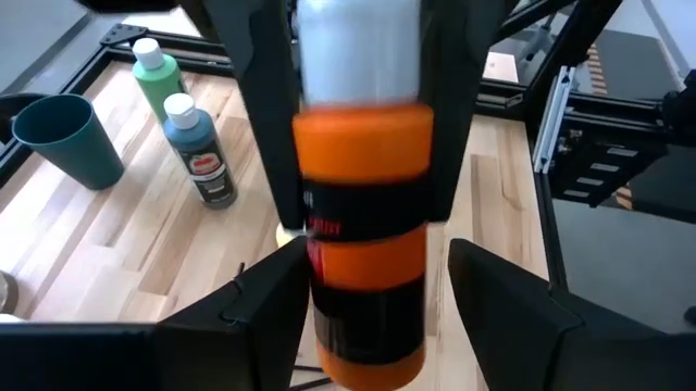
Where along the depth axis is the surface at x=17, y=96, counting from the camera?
49.7 centimeters
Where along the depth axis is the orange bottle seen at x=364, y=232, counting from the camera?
7.8 centimeters
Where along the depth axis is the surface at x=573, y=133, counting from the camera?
59.0 centimeters
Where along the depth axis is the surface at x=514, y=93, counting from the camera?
60.6 centimeters
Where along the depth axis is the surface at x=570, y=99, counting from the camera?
58.9 centimeters
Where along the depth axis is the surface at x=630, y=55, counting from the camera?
198.7 centimeters
